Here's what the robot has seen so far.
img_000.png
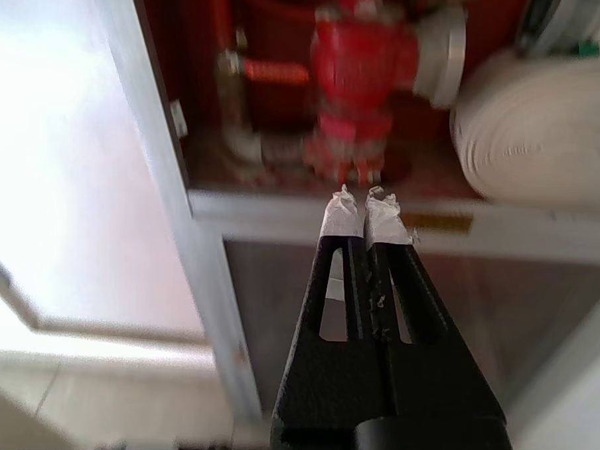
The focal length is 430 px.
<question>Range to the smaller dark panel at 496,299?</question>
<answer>0.628 metres.</answer>
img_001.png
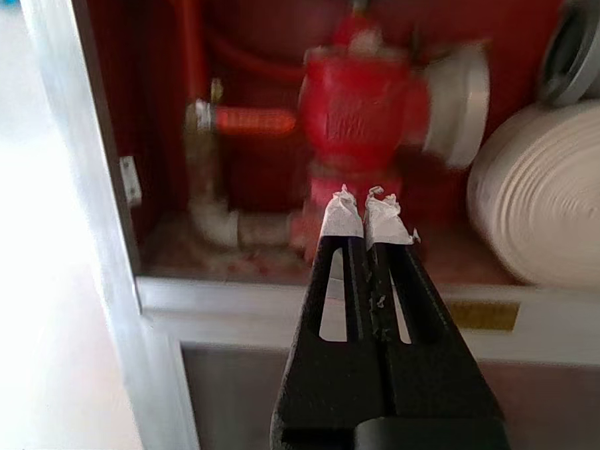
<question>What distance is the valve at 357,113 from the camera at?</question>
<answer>0.357 metres.</answer>
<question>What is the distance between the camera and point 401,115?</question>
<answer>0.360 metres.</answer>
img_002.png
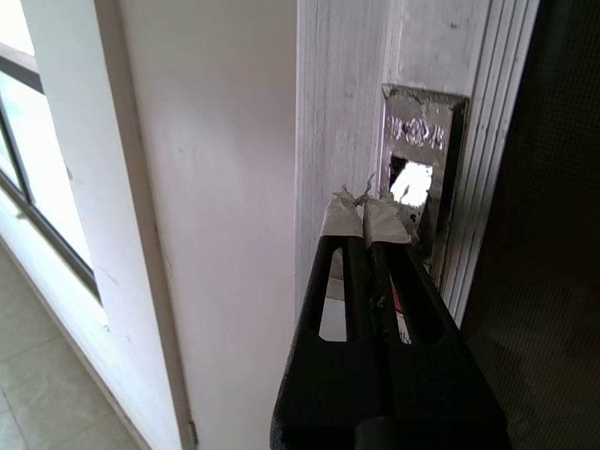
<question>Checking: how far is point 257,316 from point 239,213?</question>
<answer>0.171 metres.</answer>
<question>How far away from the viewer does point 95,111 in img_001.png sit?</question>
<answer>0.342 metres.</answer>
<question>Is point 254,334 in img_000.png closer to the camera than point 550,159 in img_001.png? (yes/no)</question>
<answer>No.</answer>
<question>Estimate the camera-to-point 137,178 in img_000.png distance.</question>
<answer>0.852 metres.</answer>
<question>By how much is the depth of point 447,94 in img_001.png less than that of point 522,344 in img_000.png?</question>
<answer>0.362 metres.</answer>
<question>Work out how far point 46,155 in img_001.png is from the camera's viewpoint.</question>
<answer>0.621 metres.</answer>
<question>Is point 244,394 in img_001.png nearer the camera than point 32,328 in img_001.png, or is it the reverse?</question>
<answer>Point 244,394 in img_001.png.</answer>
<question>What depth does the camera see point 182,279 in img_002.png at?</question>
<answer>0.811 metres.</answer>
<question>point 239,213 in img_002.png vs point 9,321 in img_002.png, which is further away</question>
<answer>Point 9,321 in img_002.png.</answer>
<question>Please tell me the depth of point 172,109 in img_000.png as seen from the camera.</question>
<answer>0.483 metres.</answer>
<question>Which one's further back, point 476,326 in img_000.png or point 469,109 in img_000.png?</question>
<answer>Point 476,326 in img_000.png.</answer>
